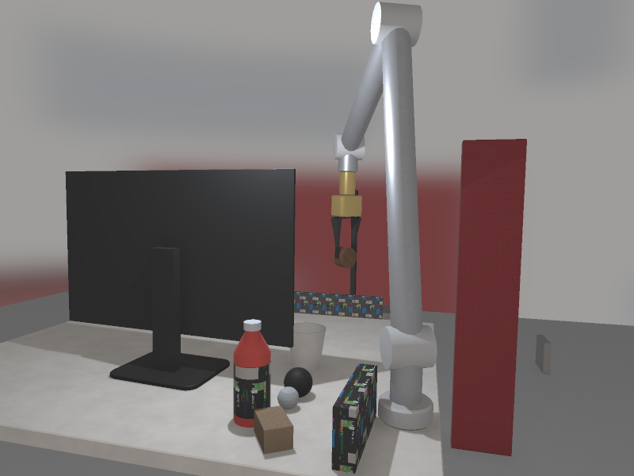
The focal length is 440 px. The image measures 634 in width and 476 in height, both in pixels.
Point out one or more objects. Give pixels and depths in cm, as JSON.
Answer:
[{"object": "monitor", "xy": [182, 261], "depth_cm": 96.5}, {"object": "cylinder", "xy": [345, 257], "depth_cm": 128.6}, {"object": "ball", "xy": [299, 381], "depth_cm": 84.4}]

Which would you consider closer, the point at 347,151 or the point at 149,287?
the point at 149,287

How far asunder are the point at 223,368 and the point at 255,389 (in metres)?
0.28

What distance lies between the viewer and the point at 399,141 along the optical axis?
0.80 meters

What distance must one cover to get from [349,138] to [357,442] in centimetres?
78.8

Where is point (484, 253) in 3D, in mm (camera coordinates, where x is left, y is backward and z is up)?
(-806, -2118, -74)

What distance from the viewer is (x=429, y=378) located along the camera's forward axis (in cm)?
97.7

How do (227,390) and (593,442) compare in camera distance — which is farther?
(593,442)

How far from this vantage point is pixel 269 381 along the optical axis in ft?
2.51

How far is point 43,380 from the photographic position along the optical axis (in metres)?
0.93

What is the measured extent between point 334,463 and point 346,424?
0.208 feet

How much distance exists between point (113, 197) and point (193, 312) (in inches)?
12.86

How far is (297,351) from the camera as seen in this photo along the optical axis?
3.252 feet

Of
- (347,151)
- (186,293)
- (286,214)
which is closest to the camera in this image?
(286,214)

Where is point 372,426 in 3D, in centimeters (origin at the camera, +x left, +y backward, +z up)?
(-9.6, -75.8, -32.4)

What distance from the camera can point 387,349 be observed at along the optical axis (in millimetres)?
760

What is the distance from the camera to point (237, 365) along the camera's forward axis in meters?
0.75

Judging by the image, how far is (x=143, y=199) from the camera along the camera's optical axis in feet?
3.24
